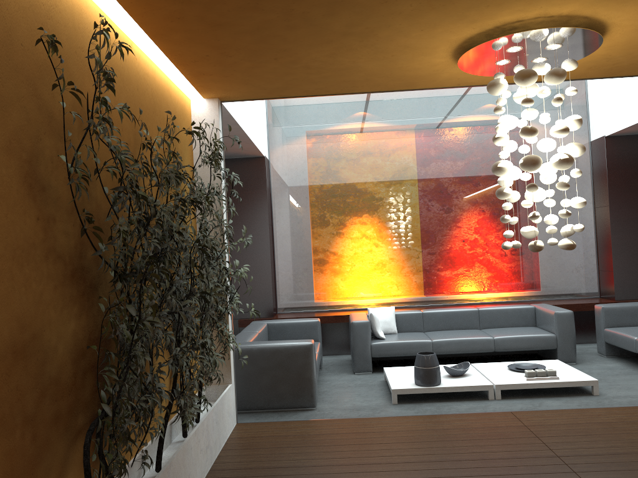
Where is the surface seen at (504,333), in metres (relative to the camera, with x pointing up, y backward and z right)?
(-1.19, -6.93, 2.33)

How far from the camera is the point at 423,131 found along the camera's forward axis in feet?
28.3

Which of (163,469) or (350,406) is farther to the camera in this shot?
(350,406)

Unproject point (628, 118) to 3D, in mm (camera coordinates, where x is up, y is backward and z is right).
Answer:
(1617, -7413, 4150)

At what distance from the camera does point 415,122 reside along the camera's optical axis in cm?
863

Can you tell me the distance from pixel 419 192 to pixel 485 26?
4.99m

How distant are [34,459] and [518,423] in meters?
3.79

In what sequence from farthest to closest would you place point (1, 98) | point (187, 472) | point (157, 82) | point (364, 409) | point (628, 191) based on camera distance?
point (628, 191) > point (364, 409) > point (157, 82) > point (187, 472) > point (1, 98)

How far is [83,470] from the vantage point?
95.9 inches

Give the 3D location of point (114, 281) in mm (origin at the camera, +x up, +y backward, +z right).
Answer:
(-217, -2811, -1041)

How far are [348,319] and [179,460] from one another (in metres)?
4.88

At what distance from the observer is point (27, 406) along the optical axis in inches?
86.9

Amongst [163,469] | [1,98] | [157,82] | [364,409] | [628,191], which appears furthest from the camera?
[628,191]

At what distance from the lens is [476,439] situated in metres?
4.34

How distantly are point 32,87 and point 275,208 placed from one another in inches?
249

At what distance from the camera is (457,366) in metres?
6.00

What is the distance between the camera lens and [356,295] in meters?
8.61

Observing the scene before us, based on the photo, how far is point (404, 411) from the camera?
521 centimetres

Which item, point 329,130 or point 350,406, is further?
point 329,130

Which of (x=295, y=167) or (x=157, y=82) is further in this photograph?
(x=295, y=167)

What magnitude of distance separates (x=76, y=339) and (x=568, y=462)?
329cm

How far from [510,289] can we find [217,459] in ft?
19.0

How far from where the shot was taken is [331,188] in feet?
28.4
